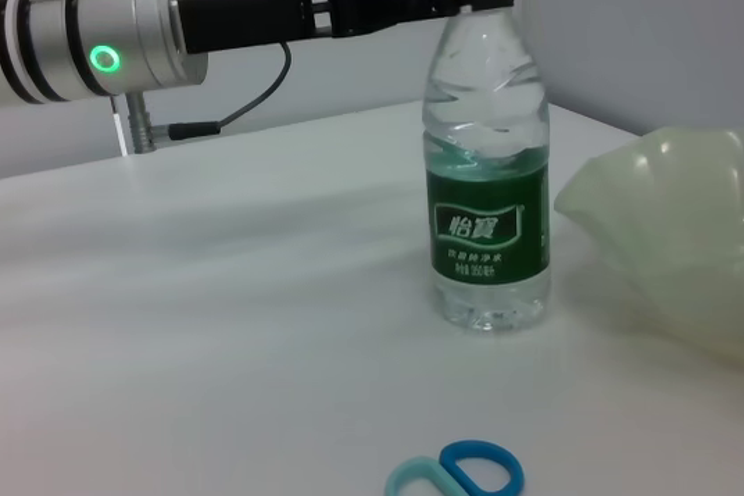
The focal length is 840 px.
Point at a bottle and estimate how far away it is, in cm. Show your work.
Pixel: (486, 111)
Opposite edges: (486, 11), (486, 329)
Apparent span = 329 − 11 = 318 px
Real span ≈ 15.3 cm
Distance = focal length × real span ÷ apparent span = 840 × 15.3 ÷ 318 = 40.4 cm
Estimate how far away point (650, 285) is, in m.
0.368
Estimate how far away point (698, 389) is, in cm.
35.7
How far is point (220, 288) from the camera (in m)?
0.489
